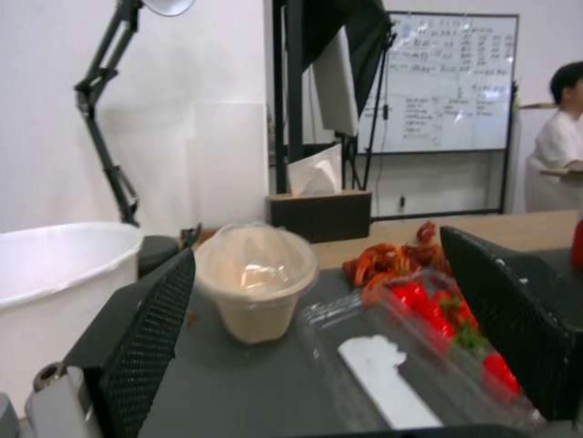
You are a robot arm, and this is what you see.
**Determine whether the surface at <117, 278> is positioned farther from the camera than the surface at <482, 397>. (Y/N)**
Y.

**Determine whether the surface at <378, 167> is positioned farther from the camera than the surface at <409, 365>. (Y/N)**
Y.

**Determine whether the surface at <229, 124> is positioned farther from the camera than the surface at <447, 100>. (Y/N)**
N.

**Depth of the surface at <274, 326> from the viewer? Reply in plain English.**
Around 31.1 centimeters.

